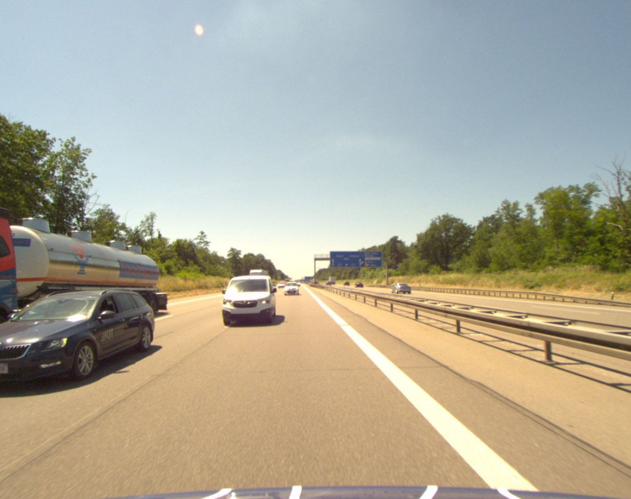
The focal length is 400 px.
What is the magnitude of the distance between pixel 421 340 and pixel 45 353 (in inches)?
326

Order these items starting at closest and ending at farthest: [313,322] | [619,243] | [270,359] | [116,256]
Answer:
[270,359], [313,322], [116,256], [619,243]

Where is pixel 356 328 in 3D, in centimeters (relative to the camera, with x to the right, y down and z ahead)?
(125, 264, 1295)

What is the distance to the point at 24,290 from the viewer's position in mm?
11573

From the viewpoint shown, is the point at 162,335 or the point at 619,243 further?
the point at 619,243

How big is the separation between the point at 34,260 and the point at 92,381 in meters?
7.31

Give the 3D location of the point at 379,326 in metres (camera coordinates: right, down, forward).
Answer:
(2.08, 2.66, 13.51)

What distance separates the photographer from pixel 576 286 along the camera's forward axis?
37635mm

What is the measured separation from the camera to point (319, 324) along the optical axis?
1439 cm

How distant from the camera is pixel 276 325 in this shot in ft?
47.7

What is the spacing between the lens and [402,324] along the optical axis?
1398 cm

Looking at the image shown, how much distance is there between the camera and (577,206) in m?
62.2

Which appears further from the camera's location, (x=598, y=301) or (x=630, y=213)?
(x=630, y=213)

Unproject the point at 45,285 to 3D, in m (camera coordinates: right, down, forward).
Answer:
(-8.35, 1.14, 11.78)

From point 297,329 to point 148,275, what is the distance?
34.4ft

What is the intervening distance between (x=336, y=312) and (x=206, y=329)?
7.40 metres

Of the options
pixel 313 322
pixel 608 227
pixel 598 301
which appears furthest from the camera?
pixel 608 227

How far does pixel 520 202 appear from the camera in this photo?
71.3 meters

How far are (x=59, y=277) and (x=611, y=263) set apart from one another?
201 feet

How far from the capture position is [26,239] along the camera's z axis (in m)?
11.7

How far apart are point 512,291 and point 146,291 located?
37254 millimetres

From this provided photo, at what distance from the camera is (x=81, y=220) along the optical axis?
1951 inches

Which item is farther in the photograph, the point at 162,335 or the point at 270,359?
the point at 162,335
